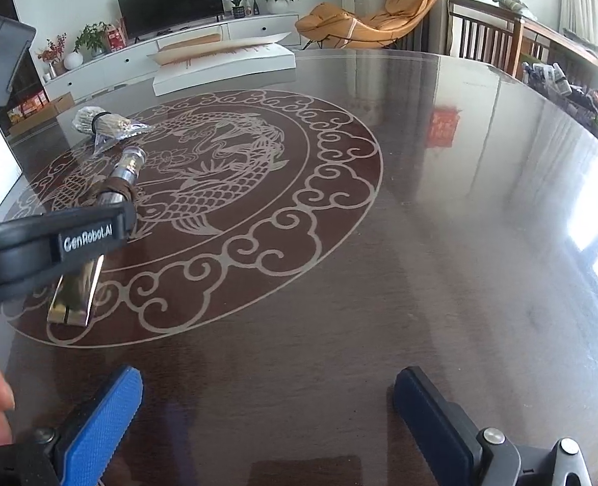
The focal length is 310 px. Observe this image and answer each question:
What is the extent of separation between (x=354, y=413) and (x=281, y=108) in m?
0.259

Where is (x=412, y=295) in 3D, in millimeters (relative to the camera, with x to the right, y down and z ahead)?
(51, 22, 132)

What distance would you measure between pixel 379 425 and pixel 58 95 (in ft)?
10.907

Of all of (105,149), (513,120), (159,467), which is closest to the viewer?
(159,467)

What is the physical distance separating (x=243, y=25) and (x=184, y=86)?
2481 mm

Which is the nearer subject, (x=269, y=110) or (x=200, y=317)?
(x=200, y=317)

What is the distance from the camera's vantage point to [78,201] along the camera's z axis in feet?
0.645

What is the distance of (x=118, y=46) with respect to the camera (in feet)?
6.647

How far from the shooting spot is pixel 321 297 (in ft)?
0.437

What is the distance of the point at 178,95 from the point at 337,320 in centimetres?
34.7

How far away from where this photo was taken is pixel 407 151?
0.713ft

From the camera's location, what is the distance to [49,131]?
349mm

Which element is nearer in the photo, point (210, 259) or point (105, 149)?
point (210, 259)

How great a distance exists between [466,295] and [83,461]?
15.8 cm

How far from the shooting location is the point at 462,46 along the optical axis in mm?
1789

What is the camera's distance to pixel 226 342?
0.119 metres

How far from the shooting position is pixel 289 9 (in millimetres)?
2212

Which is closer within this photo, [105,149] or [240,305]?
[240,305]

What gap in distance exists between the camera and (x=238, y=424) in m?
0.096

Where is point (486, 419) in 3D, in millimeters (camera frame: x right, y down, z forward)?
(75, 64, 91)

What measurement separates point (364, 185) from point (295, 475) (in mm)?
157

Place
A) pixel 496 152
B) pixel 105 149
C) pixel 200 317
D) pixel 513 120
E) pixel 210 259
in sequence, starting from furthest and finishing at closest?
pixel 513 120 → pixel 105 149 → pixel 496 152 → pixel 210 259 → pixel 200 317

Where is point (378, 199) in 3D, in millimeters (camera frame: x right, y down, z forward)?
(46, -25, 177)
